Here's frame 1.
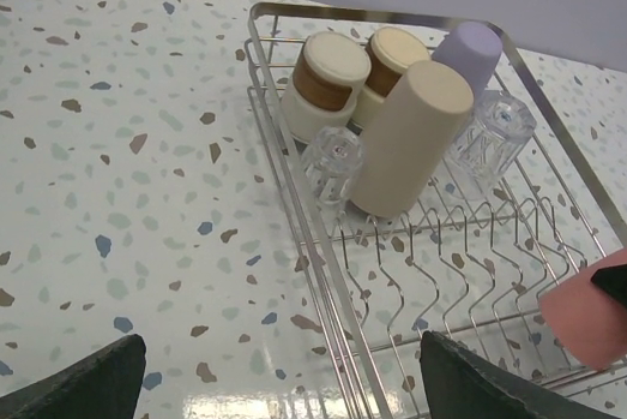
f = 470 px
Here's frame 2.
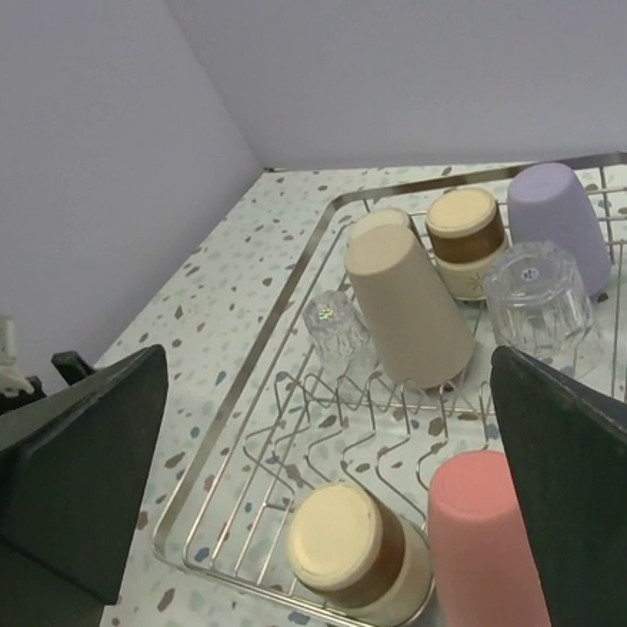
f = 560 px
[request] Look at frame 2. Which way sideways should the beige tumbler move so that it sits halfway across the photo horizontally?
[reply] left
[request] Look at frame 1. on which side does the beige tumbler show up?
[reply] right
